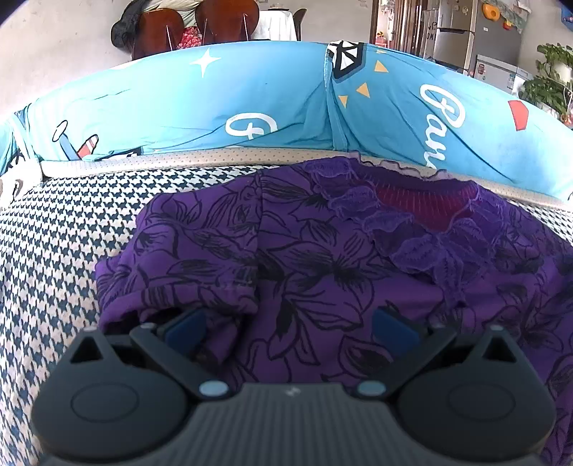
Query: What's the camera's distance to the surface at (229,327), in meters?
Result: 0.17 m
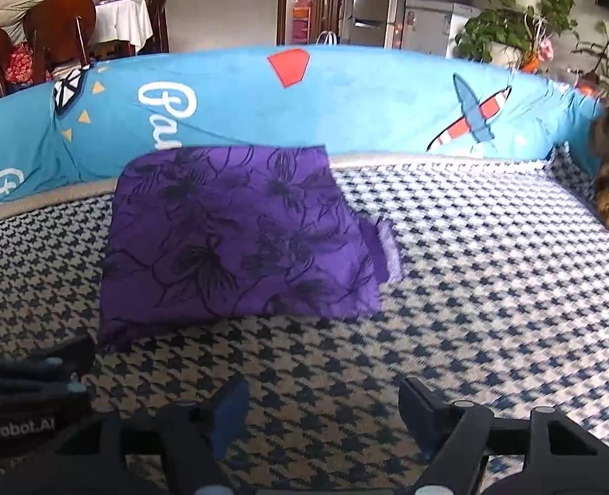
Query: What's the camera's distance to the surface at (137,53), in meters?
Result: 1.67 m
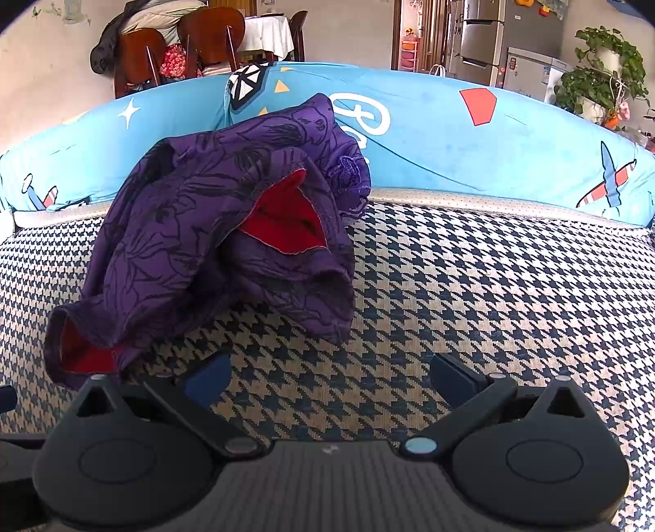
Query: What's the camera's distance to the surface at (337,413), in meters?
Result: 0.22 m
